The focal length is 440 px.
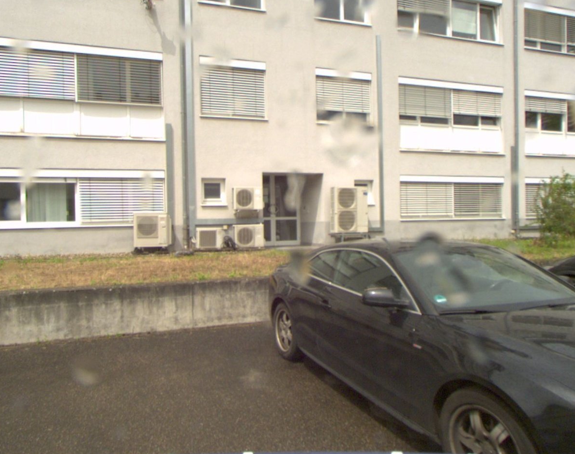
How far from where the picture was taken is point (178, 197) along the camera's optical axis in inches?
447

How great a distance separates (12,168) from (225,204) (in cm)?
526

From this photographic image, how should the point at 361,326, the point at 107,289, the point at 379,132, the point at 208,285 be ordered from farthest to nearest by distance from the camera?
1. the point at 379,132
2. the point at 208,285
3. the point at 107,289
4. the point at 361,326

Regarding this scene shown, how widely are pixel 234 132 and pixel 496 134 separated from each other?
9.41m

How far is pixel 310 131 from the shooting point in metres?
12.8

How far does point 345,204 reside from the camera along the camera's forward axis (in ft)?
41.4

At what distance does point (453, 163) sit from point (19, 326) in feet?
43.9

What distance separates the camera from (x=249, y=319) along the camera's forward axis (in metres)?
6.44

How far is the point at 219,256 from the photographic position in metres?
11.1

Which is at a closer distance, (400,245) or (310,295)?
(310,295)

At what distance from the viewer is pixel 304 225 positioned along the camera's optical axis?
14.3 metres

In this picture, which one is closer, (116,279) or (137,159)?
(116,279)

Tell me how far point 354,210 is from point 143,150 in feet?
19.8

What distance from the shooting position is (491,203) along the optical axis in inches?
616

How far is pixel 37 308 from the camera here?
5295mm

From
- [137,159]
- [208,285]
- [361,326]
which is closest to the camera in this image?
[361,326]

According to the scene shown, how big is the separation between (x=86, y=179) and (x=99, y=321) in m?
5.98

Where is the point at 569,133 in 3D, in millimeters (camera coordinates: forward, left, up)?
(17076, -10100, 3379)

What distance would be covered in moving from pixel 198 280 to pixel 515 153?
42.9 feet

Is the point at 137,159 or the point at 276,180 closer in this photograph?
the point at 137,159

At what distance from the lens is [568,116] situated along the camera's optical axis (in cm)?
1705

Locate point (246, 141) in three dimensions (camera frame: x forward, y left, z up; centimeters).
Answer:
(1207, 119, 233)

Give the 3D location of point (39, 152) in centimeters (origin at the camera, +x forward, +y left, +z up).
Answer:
(1004, 595, 178)
